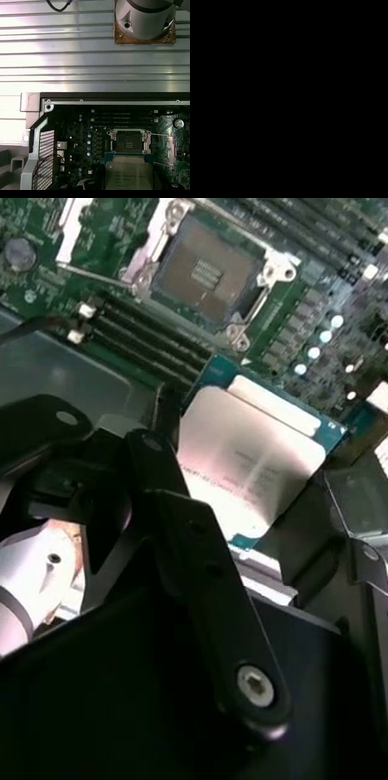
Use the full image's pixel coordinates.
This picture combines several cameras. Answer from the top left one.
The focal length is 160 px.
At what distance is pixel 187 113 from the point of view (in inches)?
13.18

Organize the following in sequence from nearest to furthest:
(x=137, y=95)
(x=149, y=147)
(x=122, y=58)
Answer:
(x=137, y=95) → (x=149, y=147) → (x=122, y=58)

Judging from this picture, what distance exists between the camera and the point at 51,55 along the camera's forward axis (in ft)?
1.381

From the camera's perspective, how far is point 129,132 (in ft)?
1.131

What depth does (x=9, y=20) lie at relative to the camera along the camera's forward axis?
1.482ft

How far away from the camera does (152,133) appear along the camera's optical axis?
1.105 ft

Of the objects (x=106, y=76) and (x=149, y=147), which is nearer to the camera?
(x=149, y=147)

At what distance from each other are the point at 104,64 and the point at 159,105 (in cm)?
21.8

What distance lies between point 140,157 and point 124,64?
0.277m

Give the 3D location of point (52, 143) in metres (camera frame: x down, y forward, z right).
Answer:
(0.101, 0.326, -0.087)

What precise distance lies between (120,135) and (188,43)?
0.931 feet

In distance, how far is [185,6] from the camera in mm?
226

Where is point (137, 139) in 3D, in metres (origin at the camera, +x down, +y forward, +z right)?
(0.100, 0.340, 0.094)

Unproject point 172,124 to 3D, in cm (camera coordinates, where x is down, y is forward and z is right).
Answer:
(6.5, 33.3, 17.1)

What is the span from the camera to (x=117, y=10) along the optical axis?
38.1 centimetres

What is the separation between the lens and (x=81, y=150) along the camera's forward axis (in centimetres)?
35.8

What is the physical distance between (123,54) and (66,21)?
0.591 feet

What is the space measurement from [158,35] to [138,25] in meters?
0.065

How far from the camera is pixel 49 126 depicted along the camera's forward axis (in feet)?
0.905

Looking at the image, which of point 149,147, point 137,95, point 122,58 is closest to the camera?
point 137,95

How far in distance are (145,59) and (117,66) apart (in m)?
0.073

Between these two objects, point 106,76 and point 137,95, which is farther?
point 106,76
